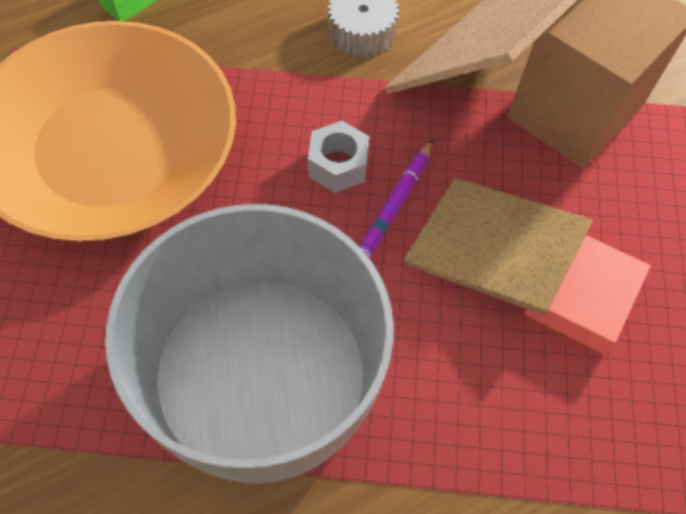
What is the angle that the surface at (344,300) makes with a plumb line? Roughly 9 deg.
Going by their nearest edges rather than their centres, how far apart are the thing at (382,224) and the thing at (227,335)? Roughly 1.5 centimeters.
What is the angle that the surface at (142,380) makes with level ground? Roughly 83 deg.
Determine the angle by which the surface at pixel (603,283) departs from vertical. Roughly 90 deg.
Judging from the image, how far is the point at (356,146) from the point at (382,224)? Roughly 5.0 centimeters.
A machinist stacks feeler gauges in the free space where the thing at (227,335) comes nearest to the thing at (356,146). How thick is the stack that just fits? Roughly 5.9 centimeters.
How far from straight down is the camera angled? Roughly 29 deg.
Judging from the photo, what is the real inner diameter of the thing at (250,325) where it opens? Roughly 11.4 centimeters.
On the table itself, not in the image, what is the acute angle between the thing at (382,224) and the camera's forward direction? Roughly 25 deg.
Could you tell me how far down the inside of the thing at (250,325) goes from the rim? Roughly 6.0 centimeters.
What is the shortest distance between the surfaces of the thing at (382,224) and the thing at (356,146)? Roughly 1.8 centimeters.
